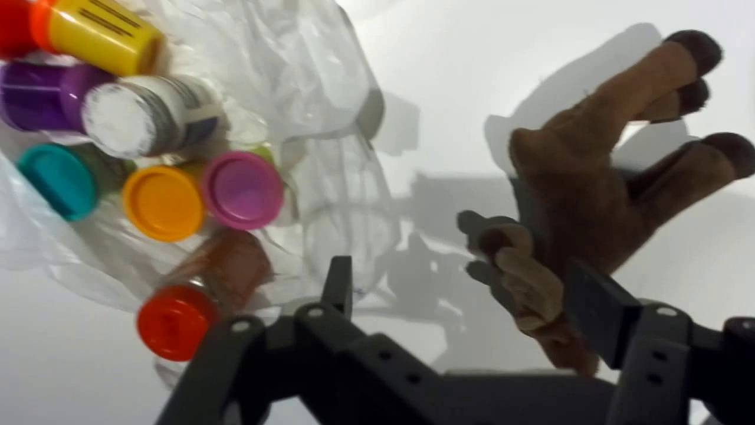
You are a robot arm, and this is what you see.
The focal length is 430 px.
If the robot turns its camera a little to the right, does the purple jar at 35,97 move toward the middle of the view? no
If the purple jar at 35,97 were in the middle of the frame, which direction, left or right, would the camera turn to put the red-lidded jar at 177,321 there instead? right
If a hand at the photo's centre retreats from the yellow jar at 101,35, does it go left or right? right
